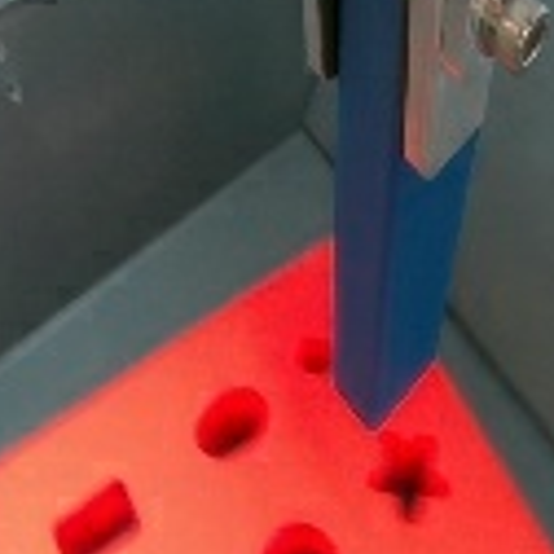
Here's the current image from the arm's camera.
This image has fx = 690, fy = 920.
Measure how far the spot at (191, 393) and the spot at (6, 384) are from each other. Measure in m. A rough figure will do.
0.13 m.
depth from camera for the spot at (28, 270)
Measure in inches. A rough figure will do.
17 in.
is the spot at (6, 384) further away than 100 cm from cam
No.
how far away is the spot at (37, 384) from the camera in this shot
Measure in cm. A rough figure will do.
44 cm.
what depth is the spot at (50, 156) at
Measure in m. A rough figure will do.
0.42 m.
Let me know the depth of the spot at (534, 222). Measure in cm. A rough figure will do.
41 cm.
